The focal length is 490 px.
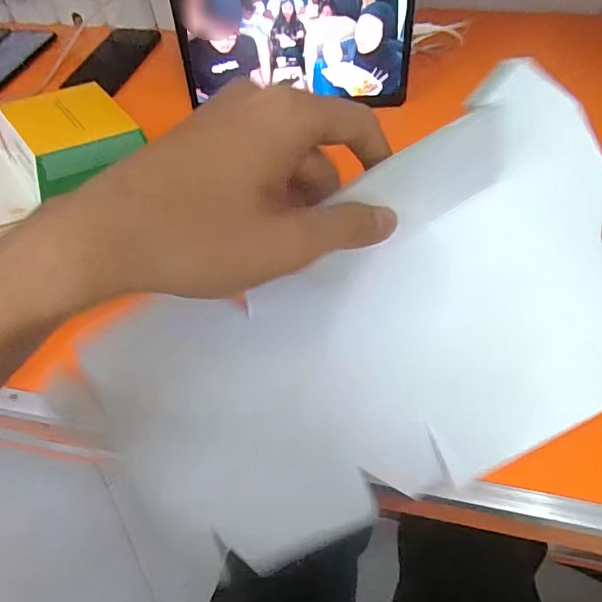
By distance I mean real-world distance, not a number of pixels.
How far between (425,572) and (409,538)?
0.04 metres

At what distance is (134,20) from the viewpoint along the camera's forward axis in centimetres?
73.7

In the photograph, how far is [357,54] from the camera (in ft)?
1.78

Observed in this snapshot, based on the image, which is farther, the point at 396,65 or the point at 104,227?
the point at 396,65

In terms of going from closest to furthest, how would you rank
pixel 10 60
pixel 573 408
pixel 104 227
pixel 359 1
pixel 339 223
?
pixel 104 227, pixel 339 223, pixel 573 408, pixel 359 1, pixel 10 60

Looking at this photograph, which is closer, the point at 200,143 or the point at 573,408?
the point at 200,143

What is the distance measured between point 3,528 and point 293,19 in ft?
4.43

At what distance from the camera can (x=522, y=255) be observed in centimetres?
24.7

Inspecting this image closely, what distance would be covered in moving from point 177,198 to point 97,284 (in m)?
0.04

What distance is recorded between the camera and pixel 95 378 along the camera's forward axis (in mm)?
287

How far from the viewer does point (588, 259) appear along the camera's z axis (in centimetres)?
24.1

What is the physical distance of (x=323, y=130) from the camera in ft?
0.62

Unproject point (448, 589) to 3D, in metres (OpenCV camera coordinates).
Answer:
(0.157, 0.307, 0.529)

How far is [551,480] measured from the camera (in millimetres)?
429

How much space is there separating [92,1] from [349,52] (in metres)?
0.45

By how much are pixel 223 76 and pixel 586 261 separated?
0.46 m

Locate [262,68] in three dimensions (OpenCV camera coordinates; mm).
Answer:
(-43, -262, 551)

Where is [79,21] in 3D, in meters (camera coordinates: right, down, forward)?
(-0.343, -0.433, 0.759)

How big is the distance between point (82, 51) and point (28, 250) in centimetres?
66.9

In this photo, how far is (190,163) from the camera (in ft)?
0.56

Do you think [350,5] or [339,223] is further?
[350,5]

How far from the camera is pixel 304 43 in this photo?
0.53 meters

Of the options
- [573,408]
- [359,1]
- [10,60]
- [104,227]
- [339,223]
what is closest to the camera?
[104,227]
